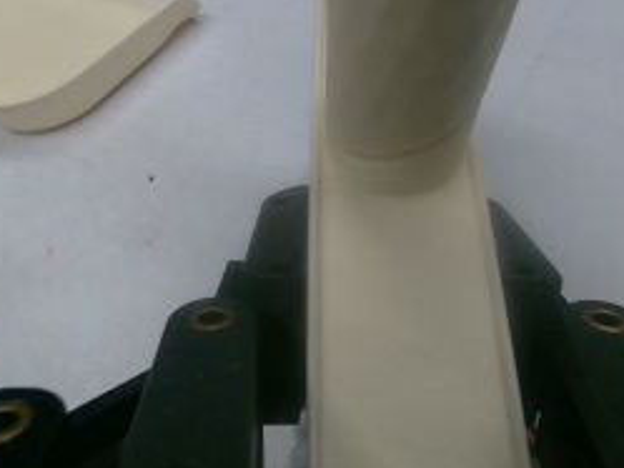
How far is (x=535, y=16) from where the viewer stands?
227 mm

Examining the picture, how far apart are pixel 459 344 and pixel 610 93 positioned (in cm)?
16.6

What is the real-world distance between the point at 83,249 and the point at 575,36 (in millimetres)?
209

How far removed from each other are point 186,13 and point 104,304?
145mm

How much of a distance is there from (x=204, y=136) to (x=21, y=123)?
78 mm

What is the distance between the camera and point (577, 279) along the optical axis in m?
0.158

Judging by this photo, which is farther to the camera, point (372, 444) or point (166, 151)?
point (166, 151)

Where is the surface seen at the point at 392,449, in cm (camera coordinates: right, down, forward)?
(1.0, 2.7, 6.8)

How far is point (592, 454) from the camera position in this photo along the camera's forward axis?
6.0 cm

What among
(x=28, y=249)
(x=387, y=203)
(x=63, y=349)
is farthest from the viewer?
(x=28, y=249)

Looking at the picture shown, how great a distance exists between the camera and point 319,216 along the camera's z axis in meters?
0.089

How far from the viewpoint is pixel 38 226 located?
0.204m

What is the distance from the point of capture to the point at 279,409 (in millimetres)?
79

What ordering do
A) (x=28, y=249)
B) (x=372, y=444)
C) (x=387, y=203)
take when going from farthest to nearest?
(x=28, y=249) > (x=387, y=203) > (x=372, y=444)

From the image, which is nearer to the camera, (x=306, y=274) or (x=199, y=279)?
(x=306, y=274)

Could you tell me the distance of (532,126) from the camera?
0.193m

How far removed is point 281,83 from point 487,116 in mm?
85

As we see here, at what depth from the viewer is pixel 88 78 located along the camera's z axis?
0.226 metres

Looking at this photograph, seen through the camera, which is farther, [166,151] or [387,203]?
[166,151]

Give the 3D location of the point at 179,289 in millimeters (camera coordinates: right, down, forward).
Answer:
(-43, 18, 179)

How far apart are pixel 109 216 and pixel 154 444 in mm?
161

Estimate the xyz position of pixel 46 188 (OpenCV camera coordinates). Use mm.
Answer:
(-103, -18, 215)

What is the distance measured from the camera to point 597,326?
6.9 centimetres
